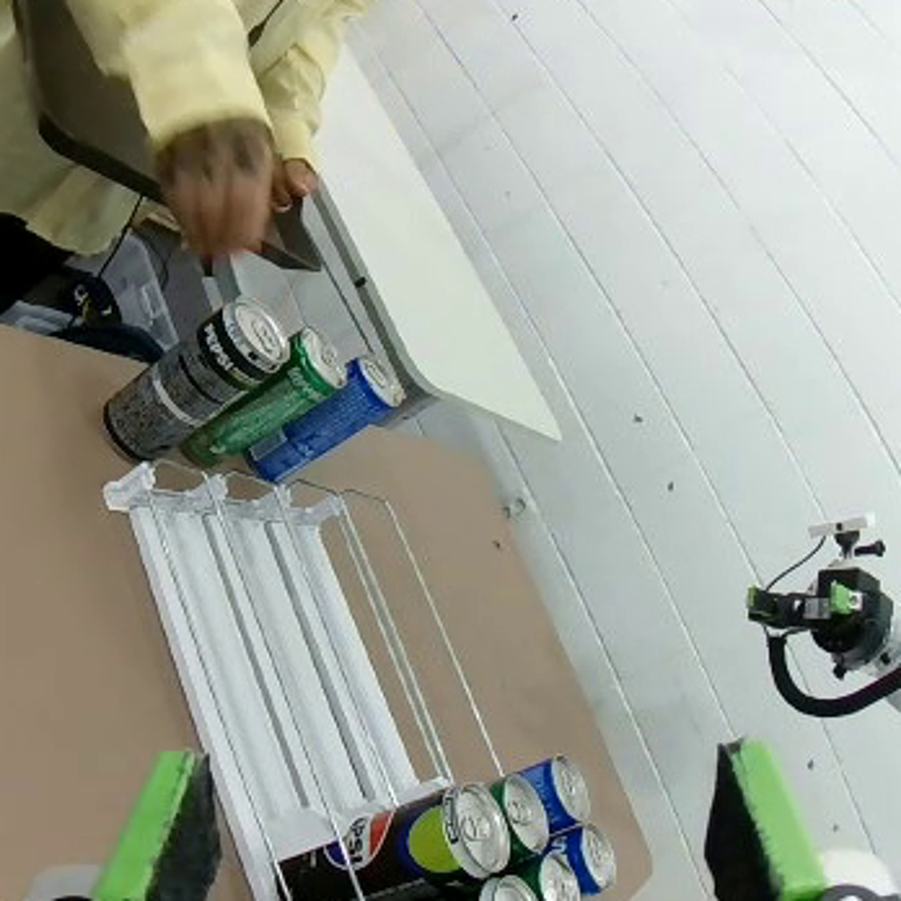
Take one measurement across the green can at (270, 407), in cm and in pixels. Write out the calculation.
Physical size ≈ 13.3 cm
Edge pixels: (210, 465), (333, 347)
Size in the image = √((333 − 210)² + (465 − 347)²) = 170 px
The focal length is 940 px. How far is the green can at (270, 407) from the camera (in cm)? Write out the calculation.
Depth = focal length × physical size ÷ size in the image = 940 × 13.3 ÷ 170 = 73.5 cm
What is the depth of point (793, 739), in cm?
170.7
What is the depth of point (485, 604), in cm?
101.3
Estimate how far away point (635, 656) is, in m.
1.95
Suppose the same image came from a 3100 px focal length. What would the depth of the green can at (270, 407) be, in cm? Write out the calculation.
Depth = focal length × physical size ÷ size in the image = 3100 × 13.3 ÷ 170 = 242.5 cm
